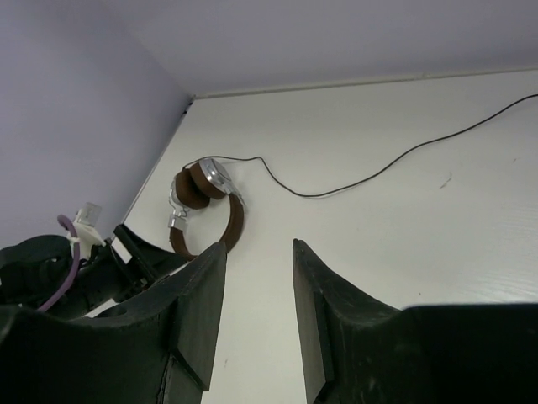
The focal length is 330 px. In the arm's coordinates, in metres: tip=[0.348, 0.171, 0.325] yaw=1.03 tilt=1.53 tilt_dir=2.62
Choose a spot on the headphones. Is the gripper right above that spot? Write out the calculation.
Headphones: at (203, 183)
Spot straight below the gripper: (403, 367)
Error right in the picture: about -0.249 m
Error up in the picture: about 0.306 m
Picture right, in the arm's axes = (cos(yaw), sin(yaw)) = (cos(1.03), sin(1.03)) = (0.515, 0.857)
Picture up, in the arm's axes = (-sin(yaw), cos(yaw)) = (-0.857, 0.515)
Move = error right * picture right + error up * picture up = -0.249 * (0.515, 0.857) + 0.306 * (-0.857, 0.515) = (-0.390, -0.056) m
Target = tip + move = (0.348, 0.171) + (-0.390, -0.056) = (-0.042, 0.115) m
Distance to move = sqrt((-0.390)^2 + (-0.056)^2) = 0.394 m
Lined up (within 0.02 m)? 0.394 >= 0.02, so no
